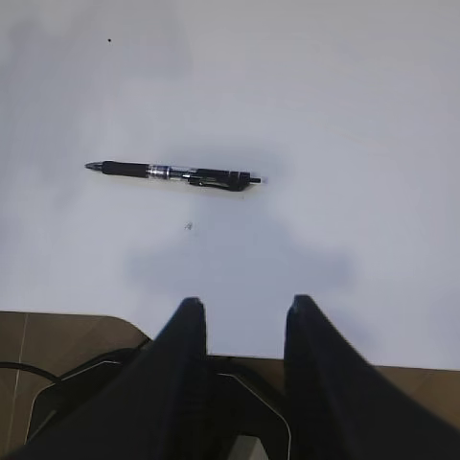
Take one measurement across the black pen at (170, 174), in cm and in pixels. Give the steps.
True size ≈ 14.3 cm
Edge pixels: (87, 167), (257, 183)
Size in the image = √((257 - 87)² + (183 - 167)²) = 171 px
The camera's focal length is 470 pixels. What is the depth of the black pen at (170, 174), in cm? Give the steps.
Depth = focal length × true size / size in the image = 470 × 14.3 / 171 = 39.3 cm
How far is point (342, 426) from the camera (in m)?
0.07
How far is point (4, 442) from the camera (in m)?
1.14
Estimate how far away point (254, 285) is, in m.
0.36
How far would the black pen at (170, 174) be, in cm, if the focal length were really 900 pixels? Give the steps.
Depth = focal length × true size / size in the image = 900 × 14.3 / 171 = 75.3 cm
